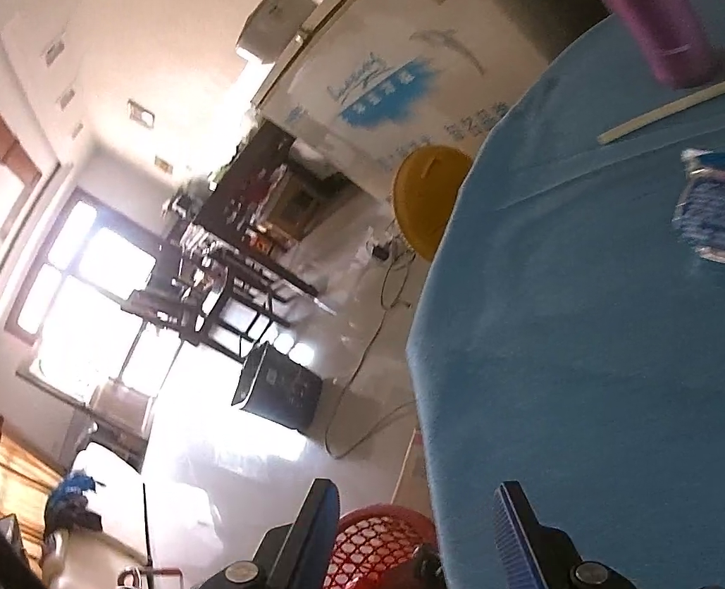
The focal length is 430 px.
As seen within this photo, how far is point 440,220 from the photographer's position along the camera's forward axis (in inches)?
44.20

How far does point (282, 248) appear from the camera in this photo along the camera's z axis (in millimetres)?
3482

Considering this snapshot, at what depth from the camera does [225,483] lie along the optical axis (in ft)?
6.983

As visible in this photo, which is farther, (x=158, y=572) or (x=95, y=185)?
(x=95, y=185)

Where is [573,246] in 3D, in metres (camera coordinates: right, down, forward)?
(0.145, -0.038, 0.277)

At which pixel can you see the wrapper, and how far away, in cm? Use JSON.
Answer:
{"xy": [719, 214], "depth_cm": 18.5}

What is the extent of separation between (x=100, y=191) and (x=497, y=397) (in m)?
5.636

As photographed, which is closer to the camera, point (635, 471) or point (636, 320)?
point (635, 471)

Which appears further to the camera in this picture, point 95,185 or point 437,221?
point 95,185

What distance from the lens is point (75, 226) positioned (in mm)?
4409

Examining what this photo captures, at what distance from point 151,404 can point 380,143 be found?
4187mm

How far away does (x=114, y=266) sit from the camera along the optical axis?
15.069 feet

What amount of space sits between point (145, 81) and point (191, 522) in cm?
336.6

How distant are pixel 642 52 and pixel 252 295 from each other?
8.950ft

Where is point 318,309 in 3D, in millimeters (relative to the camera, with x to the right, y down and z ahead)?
(-228, 77, 2267)

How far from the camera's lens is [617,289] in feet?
0.753

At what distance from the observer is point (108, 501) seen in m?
3.027

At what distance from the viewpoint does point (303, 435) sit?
1.714 meters
